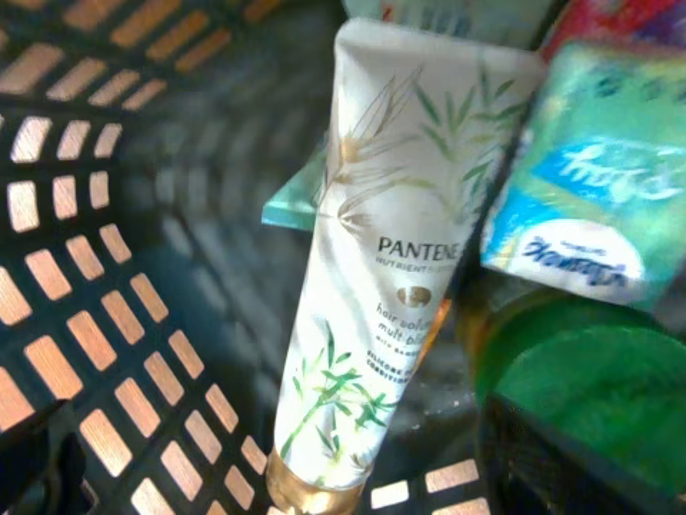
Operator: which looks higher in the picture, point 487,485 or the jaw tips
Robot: the jaw tips
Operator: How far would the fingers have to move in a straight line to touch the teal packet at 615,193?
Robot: 0.114 metres
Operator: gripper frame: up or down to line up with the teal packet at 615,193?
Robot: up
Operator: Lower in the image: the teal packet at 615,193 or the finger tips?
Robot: the finger tips
